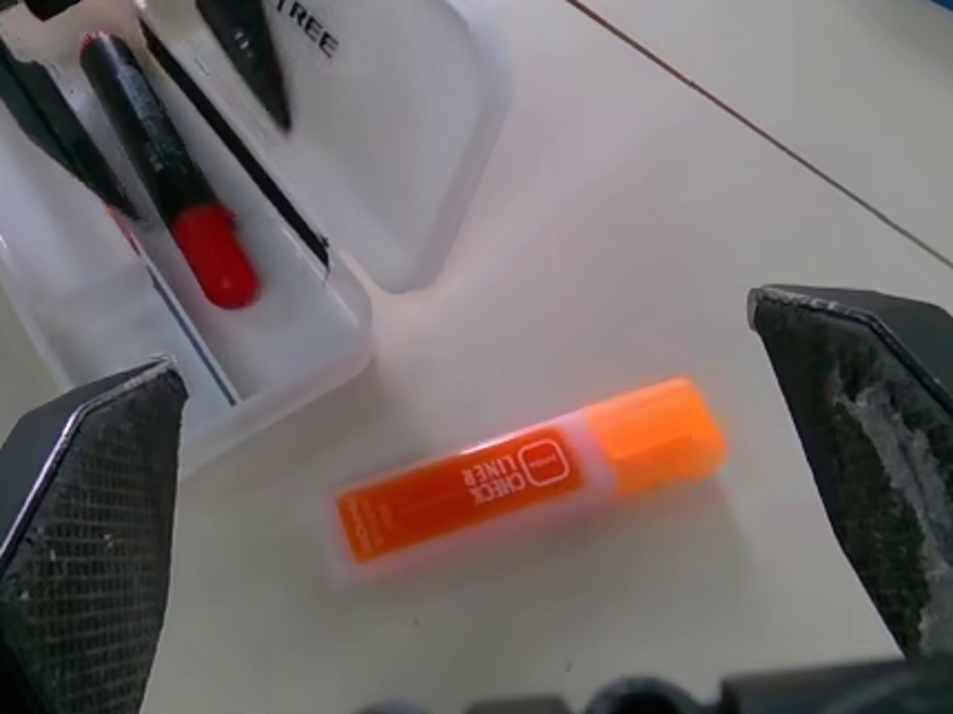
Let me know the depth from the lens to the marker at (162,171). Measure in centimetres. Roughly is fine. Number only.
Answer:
27
